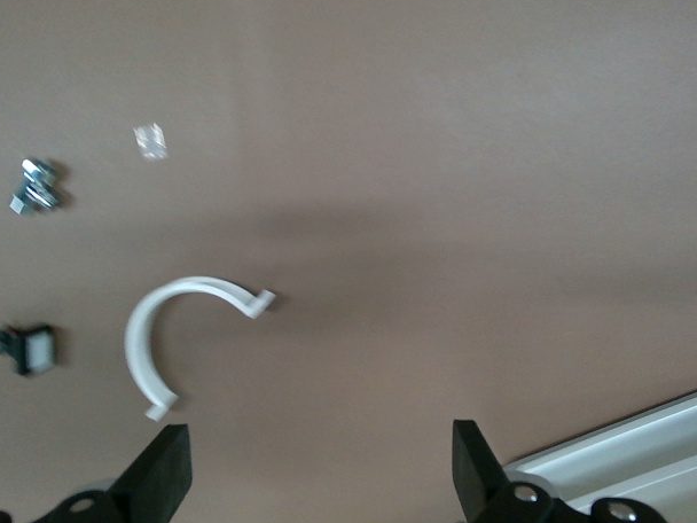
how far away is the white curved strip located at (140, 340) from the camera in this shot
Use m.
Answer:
0.48 metres.
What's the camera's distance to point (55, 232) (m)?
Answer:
Depth: 0.47 metres.
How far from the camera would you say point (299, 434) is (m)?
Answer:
0.50 metres.
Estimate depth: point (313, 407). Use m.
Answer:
It's about 0.49 metres away.
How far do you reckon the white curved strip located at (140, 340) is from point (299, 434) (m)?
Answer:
0.20 metres
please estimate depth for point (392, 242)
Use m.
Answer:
0.44 metres from the camera.
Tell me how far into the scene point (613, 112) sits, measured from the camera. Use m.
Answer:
Point (613, 112) sits about 0.39 metres away.
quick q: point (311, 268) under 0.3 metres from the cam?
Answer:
No
